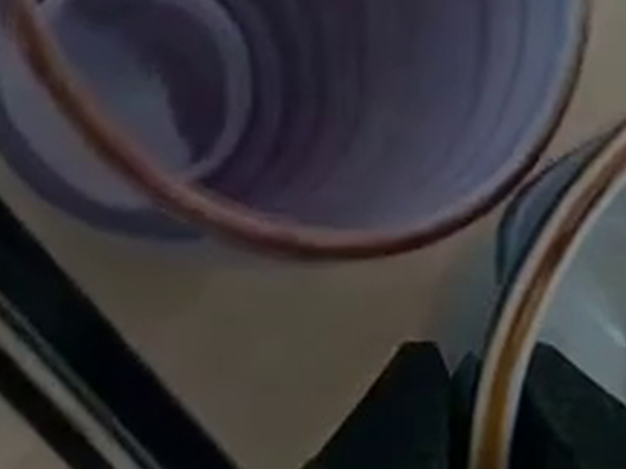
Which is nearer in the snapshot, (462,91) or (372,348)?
(462,91)

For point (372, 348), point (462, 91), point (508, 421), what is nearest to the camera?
point (508, 421)

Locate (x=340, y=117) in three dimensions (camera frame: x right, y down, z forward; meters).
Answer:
(0.006, -0.023, 0.185)

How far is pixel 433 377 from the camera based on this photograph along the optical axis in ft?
0.306

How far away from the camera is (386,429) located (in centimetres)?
8.0

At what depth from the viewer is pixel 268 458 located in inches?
15.16

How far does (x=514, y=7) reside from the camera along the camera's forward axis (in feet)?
0.479

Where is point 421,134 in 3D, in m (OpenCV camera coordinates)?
(0.019, -0.017, 0.158)

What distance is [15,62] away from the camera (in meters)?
0.120

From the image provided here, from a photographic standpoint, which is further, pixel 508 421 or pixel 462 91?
pixel 462 91

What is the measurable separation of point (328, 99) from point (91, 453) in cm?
21.6

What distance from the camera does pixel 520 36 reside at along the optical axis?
145 mm

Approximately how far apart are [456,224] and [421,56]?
0.151 feet

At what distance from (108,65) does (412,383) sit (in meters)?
0.141

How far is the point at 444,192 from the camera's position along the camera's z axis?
136 millimetres

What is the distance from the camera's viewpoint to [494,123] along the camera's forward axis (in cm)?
14.2

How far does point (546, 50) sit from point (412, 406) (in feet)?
0.248

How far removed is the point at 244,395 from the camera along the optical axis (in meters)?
0.383

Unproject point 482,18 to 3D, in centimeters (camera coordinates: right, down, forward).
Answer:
(2.8, -3.5, 15.1)

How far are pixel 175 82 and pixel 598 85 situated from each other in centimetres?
14.1

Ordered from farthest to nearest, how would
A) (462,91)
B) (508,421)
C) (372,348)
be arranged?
(372,348), (462,91), (508,421)
